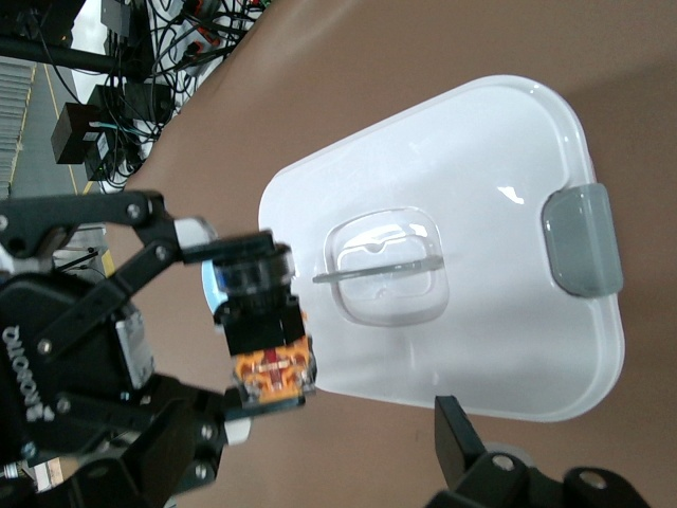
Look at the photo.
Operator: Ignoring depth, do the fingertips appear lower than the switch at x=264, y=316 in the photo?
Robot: Yes.
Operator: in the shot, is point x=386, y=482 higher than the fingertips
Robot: No.
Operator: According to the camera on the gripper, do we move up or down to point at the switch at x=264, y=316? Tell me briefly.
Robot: Up in the wrist-cam view.
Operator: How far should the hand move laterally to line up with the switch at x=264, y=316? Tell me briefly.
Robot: It comes to 0.024 meters to the left.
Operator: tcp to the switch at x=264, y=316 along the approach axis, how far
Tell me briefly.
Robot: Around 0.031 meters forward.
